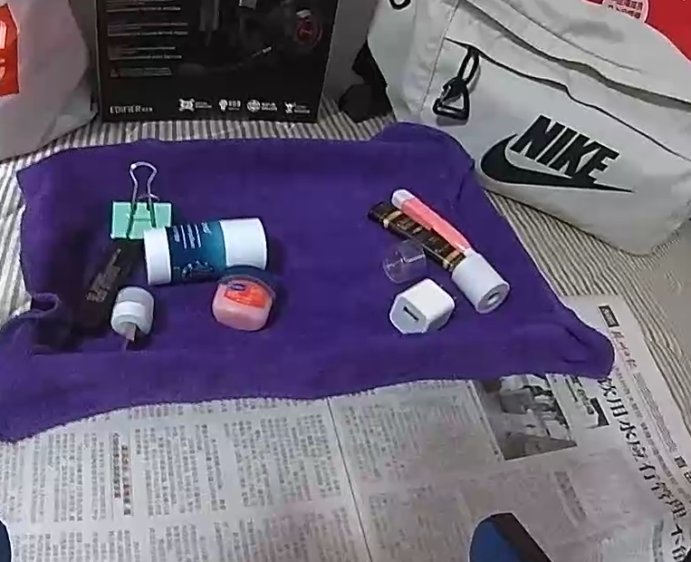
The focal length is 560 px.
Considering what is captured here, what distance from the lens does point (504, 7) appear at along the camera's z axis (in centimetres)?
43.3

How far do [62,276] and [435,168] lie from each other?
313 millimetres

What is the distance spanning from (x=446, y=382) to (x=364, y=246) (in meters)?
0.122

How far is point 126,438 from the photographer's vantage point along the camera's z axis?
0.883ft

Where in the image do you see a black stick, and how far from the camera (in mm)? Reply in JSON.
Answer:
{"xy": [104, 287], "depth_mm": 318}

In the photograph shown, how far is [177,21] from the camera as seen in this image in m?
0.433

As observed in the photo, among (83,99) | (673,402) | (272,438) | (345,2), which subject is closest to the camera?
(272,438)

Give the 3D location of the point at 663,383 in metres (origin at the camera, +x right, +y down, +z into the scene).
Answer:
(0.256, 0.070, 0.386)

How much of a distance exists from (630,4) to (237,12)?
1.373ft

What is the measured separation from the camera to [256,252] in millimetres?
338

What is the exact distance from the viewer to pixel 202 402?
0.969 ft

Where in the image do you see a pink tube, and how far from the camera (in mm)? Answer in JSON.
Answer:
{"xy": [430, 218], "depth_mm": 437}

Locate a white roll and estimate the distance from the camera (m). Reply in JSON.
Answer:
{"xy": [482, 280], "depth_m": 0.374}

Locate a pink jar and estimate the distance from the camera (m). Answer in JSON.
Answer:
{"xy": [244, 302], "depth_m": 0.324}

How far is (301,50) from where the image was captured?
48.5 cm

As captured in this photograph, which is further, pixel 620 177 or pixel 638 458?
pixel 620 177

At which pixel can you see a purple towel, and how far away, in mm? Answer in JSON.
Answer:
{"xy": [322, 353], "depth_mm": 294}

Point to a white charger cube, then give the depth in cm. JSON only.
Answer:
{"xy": [420, 306], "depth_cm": 34.3}

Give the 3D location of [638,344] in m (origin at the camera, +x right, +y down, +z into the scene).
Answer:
(0.241, 0.042, 0.406)

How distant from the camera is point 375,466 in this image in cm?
29.1

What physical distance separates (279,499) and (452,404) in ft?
0.411

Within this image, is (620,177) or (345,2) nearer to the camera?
(620,177)

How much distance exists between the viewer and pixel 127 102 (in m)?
0.474
